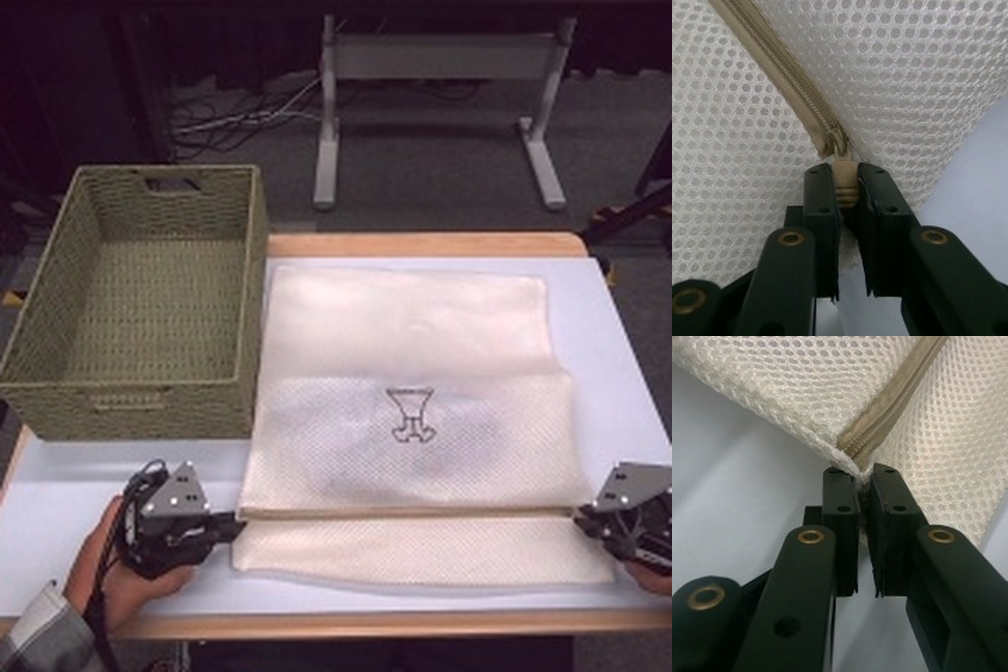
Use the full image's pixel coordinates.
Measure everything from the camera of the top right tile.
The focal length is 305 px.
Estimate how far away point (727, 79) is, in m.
0.109
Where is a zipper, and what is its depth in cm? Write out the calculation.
Location: (777, 66)
Edges: (773, 81), (797, 65)
Size in pixels = sqrt((797 - 773)^2 + (81 - 65)^2) = 29 px
Physical size: about 1.1 cm
Distance from the camera = focal length * physical size / size in pixels = 305 * 1.1 / 29 = 11.6 cm
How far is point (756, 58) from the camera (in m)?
0.112
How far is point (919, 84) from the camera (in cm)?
11.2
